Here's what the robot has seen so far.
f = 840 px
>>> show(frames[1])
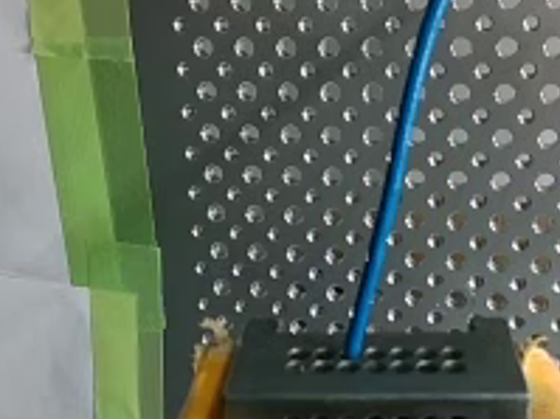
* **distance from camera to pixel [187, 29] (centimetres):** 41
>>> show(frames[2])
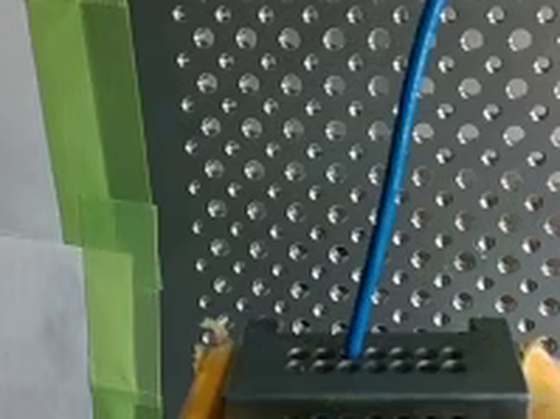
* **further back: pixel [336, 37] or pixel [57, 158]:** pixel [57, 158]
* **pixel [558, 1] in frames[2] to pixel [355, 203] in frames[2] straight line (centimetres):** 12
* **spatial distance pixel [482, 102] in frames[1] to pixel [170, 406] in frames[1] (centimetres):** 24
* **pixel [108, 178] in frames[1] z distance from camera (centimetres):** 44
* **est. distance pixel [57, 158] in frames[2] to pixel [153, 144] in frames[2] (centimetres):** 5
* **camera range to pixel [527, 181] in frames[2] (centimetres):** 37
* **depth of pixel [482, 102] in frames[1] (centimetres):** 38
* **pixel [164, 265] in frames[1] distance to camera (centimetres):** 45
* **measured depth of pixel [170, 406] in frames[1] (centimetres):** 47
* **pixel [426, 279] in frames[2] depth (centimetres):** 40
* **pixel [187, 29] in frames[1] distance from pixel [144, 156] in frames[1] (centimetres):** 7
